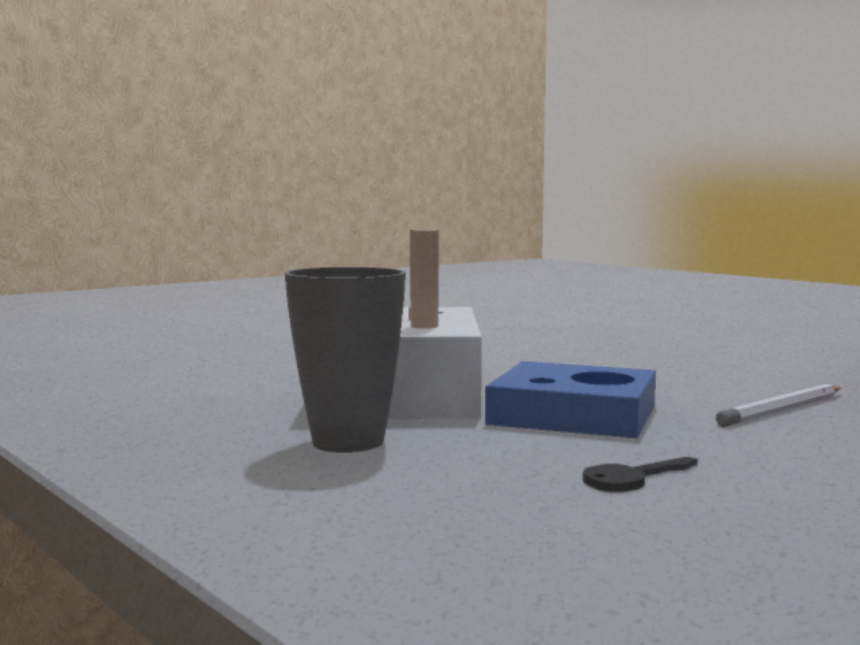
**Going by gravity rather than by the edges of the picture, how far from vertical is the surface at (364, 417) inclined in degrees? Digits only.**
10

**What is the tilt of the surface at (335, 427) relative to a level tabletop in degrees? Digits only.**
80

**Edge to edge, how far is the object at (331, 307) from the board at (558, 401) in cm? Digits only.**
4.6

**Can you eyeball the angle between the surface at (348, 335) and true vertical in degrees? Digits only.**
7

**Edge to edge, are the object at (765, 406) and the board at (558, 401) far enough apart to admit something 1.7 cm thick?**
yep

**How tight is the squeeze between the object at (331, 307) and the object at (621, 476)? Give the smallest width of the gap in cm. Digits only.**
8.8

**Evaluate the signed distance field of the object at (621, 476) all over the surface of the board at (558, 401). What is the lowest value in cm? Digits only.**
3.8

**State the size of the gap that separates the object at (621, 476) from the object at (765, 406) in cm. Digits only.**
6.0

